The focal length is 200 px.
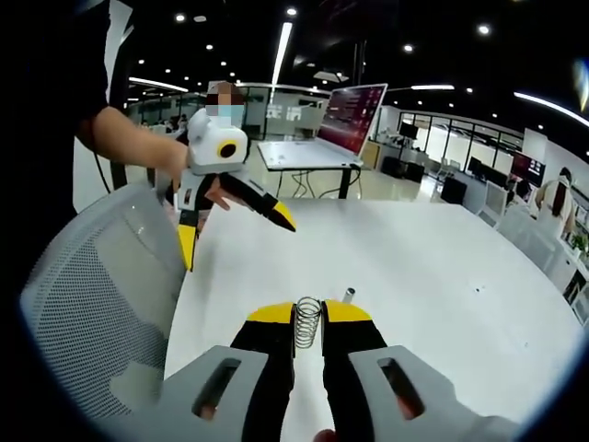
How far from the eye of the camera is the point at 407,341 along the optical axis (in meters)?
0.211

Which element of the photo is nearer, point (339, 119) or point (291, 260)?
point (291, 260)

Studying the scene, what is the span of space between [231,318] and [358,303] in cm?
19.2

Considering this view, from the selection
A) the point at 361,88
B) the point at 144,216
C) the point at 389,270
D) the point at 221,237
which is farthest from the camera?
the point at 361,88

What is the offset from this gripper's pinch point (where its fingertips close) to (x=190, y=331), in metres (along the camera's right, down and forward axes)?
(-0.152, 0.088, 0.072)

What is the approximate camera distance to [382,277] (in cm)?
33.6

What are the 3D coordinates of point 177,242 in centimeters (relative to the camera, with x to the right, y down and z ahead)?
(-23.4, 4.5, 31.0)

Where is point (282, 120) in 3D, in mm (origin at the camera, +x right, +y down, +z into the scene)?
(-575, -2852, 5153)

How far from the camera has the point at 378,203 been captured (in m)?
0.681

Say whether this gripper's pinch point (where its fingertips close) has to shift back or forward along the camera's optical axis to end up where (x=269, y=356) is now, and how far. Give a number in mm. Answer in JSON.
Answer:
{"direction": "back", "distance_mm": 69}

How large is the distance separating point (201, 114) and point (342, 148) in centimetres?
45.6

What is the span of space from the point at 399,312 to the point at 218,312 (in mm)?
277

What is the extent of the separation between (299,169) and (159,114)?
6248 mm

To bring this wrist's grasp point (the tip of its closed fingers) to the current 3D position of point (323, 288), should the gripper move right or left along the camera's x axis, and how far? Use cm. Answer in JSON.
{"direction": "right", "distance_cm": 3.1}

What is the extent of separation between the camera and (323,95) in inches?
194.29

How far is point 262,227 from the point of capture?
0.454 metres

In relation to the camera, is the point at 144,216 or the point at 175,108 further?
the point at 175,108

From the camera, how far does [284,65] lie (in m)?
4.013

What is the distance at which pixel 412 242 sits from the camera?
17.98 inches

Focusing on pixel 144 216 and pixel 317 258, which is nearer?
pixel 144 216

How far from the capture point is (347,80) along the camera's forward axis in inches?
169.19

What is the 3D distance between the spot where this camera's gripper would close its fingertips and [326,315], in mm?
38

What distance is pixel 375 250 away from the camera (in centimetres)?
41.4

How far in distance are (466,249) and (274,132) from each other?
5.589 metres

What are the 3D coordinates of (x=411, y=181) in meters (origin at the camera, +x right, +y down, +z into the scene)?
(2.944, -0.979, 4.584)

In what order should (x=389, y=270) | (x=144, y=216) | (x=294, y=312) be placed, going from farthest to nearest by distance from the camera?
(x=389, y=270) → (x=144, y=216) → (x=294, y=312)

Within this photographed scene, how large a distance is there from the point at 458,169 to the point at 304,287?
18.922 ft
